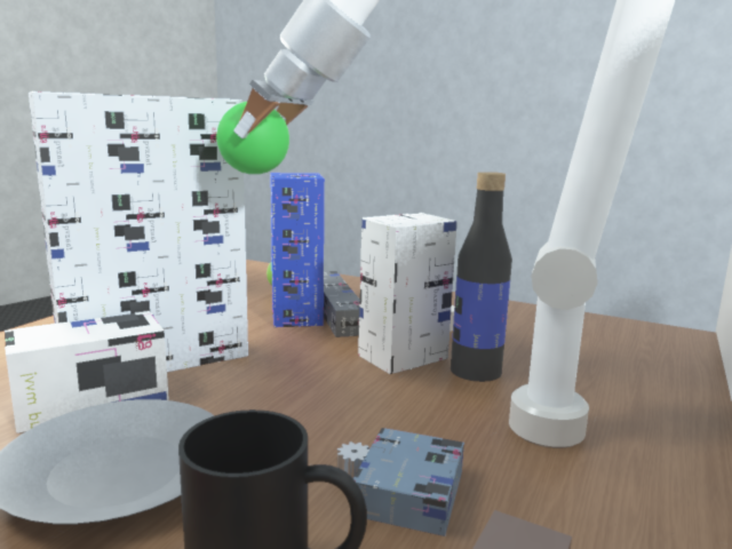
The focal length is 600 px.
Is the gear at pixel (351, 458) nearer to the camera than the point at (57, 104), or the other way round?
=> The gear at pixel (351, 458).
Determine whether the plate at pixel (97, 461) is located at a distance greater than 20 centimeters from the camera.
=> Yes.
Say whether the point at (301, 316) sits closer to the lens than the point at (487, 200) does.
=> No.
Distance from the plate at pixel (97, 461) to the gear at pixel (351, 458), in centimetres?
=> 21.2 centimeters.
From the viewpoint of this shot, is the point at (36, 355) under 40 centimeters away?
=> No.
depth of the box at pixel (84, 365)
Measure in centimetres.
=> 56.2 centimeters.
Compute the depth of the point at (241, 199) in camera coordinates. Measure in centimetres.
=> 68.1 centimeters.
